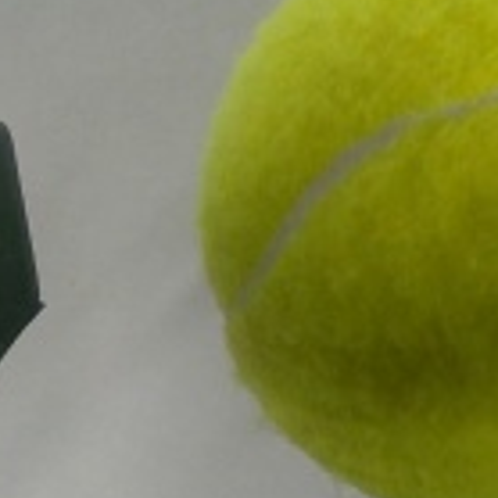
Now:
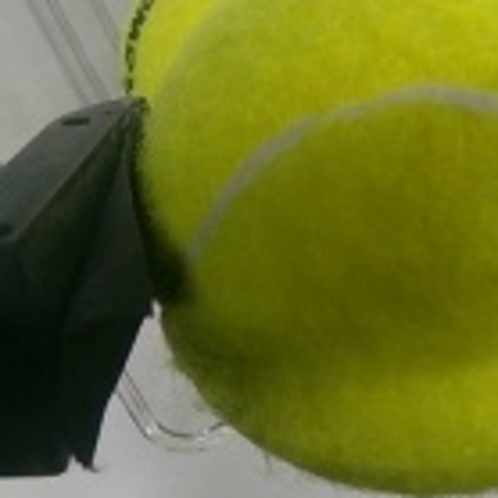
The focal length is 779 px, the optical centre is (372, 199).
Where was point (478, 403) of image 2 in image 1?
moved
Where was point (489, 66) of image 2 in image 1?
moved
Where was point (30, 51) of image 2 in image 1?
out of view
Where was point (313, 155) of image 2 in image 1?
moved
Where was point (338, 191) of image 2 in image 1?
moved
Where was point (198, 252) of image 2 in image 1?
on the gripper
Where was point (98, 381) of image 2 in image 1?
on the gripper
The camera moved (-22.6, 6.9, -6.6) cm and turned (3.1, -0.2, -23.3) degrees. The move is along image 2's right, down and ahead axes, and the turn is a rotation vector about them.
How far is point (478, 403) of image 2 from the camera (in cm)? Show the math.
Match in image 1: it moved, so can't triangulate
Estimated depth ≈ 8.3 cm
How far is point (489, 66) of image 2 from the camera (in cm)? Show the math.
Match in image 1: it moved, so can't triangulate
Estimated depth ≈ 7.9 cm
